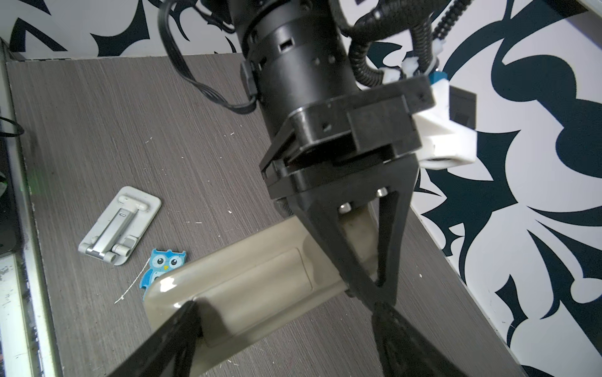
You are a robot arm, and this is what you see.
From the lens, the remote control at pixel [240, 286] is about 4.1 in away.
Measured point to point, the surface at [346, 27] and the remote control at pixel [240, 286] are 5.3 in apart.
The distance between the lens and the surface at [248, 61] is 4.6 in.
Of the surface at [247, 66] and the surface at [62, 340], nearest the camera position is the surface at [247, 66].
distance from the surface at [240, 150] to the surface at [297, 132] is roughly 16.3 in
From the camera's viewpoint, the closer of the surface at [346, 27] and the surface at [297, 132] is the surface at [297, 132].
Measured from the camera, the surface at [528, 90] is 14.9 in away.
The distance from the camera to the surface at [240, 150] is 18.6 in.
